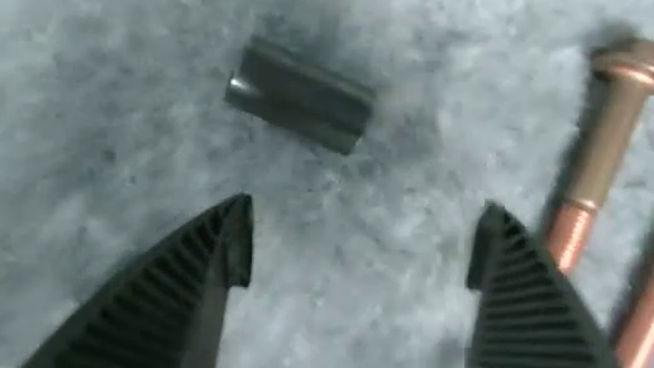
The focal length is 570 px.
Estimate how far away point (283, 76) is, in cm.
13.7
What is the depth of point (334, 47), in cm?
15.7
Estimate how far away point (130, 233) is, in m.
0.140
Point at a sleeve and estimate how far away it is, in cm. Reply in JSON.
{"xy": [297, 96], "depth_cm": 13.7}
